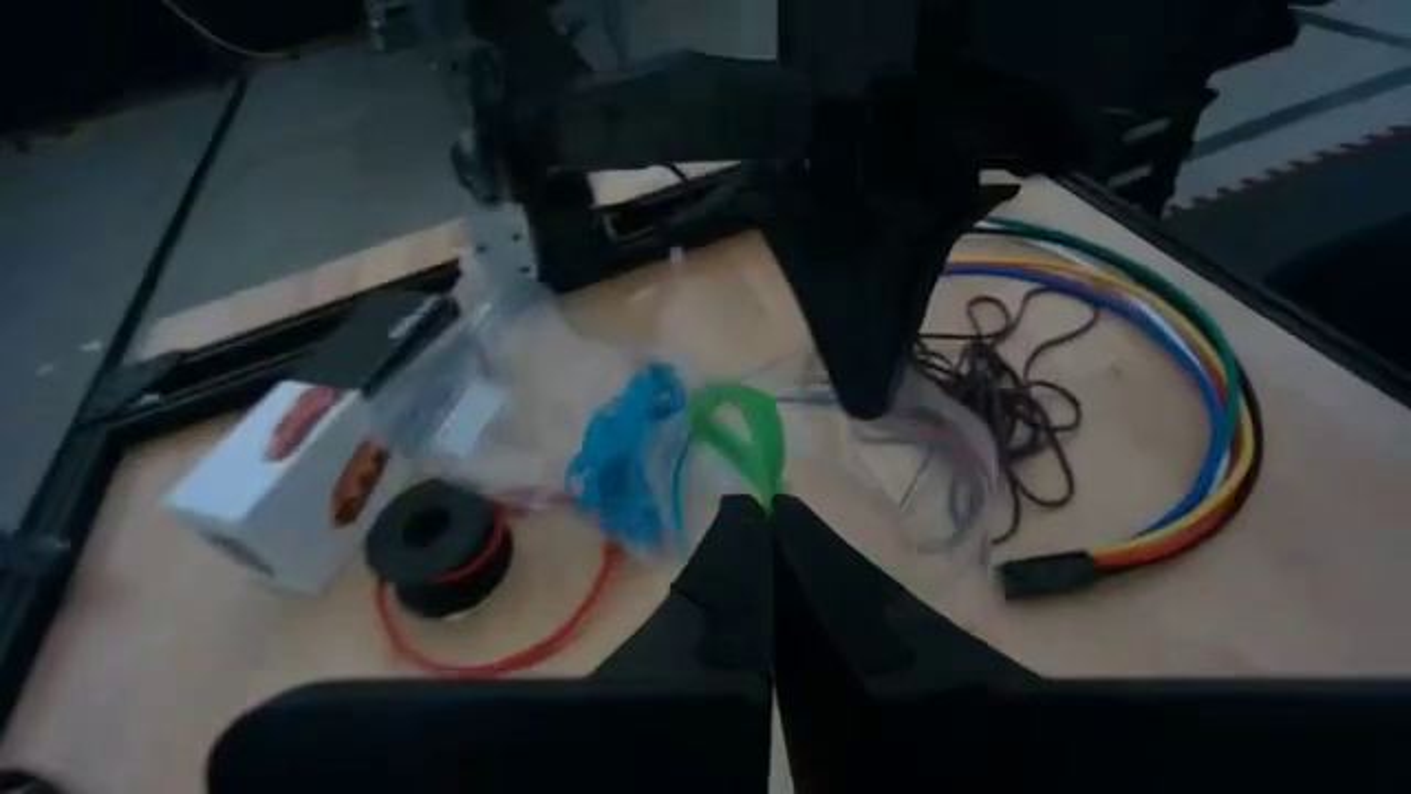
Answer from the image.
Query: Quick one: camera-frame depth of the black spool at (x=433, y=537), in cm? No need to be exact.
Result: 37 cm.
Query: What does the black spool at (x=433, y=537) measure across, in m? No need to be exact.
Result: 0.07 m.
